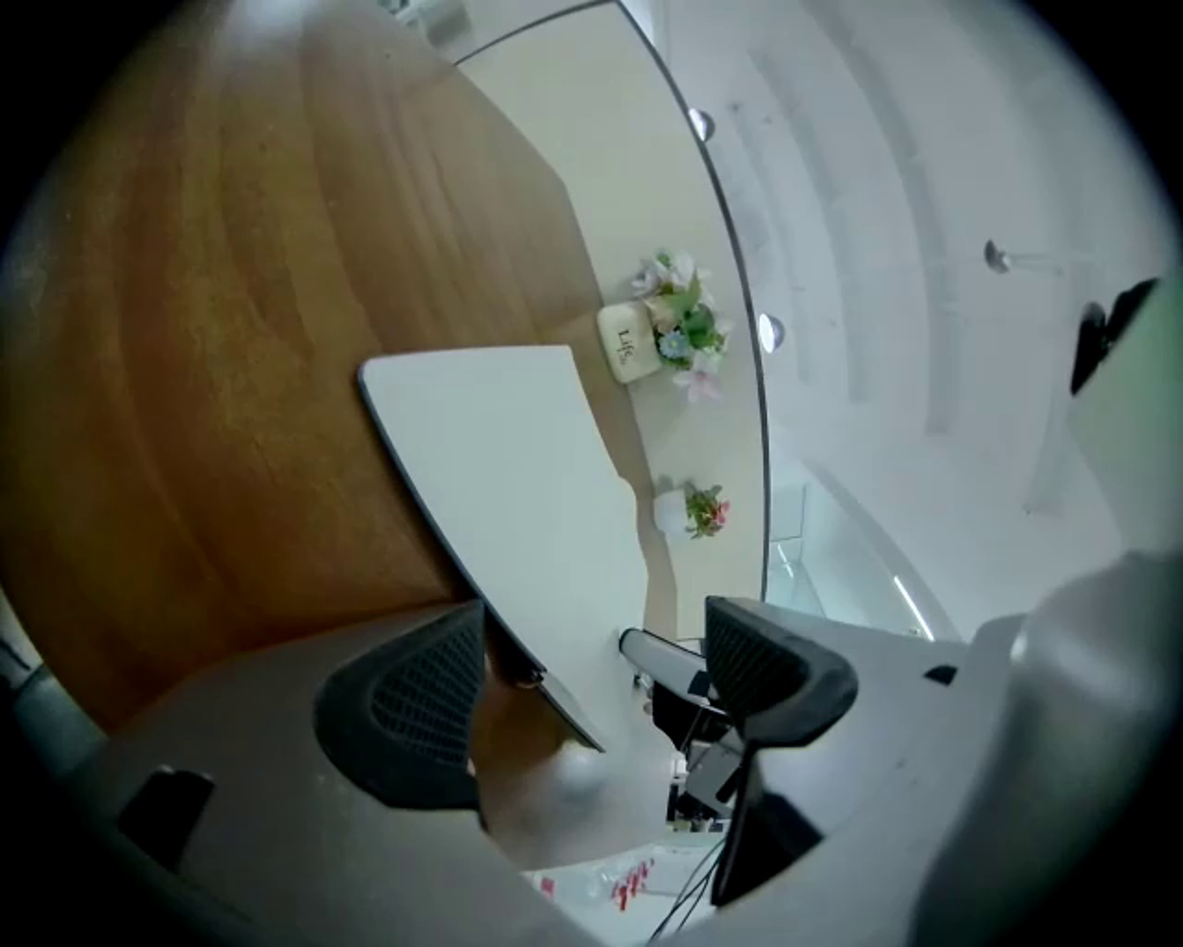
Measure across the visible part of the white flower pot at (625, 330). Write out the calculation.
Real size ≈ 11.9 cm
Edges: (617, 303), (639, 378)
Apparent size = √((639 - 617)² + (378 - 303)²) = 78 px
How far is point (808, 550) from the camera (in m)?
3.381
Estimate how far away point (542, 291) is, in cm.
21.8
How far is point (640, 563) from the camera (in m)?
0.303
